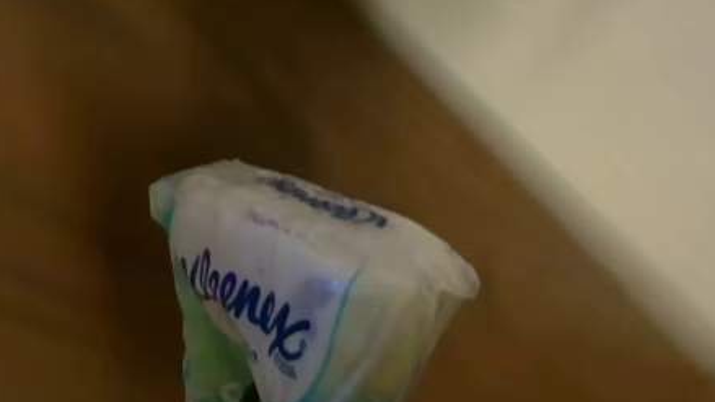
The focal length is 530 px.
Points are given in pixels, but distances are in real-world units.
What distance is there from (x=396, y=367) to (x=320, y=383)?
11 millimetres

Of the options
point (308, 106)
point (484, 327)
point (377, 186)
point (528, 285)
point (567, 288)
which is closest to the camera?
point (308, 106)

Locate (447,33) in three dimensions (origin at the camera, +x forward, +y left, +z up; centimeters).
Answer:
(26.2, -4.2, 7.9)

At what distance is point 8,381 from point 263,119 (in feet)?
0.391

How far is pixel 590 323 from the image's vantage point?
390mm

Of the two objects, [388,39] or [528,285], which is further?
[528,285]

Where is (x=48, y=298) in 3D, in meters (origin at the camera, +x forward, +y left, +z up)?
(0.145, 0.091, -0.029)

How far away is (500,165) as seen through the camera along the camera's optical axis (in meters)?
0.305

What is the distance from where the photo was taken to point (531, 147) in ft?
1.063

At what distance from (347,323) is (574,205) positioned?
325 mm

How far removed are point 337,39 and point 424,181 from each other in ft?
0.262

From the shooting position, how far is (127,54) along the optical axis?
0.529 ft

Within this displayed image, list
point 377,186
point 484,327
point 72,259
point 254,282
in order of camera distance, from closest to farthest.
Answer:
point 254,282, point 72,259, point 377,186, point 484,327

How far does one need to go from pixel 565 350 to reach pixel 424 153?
0.198 m

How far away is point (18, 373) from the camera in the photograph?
139 millimetres

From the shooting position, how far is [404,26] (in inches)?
9.73

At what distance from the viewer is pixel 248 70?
19.2 cm

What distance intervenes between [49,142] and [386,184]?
141 mm

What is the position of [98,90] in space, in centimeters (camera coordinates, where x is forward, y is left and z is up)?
(15.5, 7.9, 3.4)

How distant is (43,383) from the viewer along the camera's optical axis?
0.470ft

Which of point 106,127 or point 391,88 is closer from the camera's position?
point 106,127

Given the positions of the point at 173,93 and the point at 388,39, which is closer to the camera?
the point at 173,93

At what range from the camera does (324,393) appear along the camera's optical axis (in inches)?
2.83
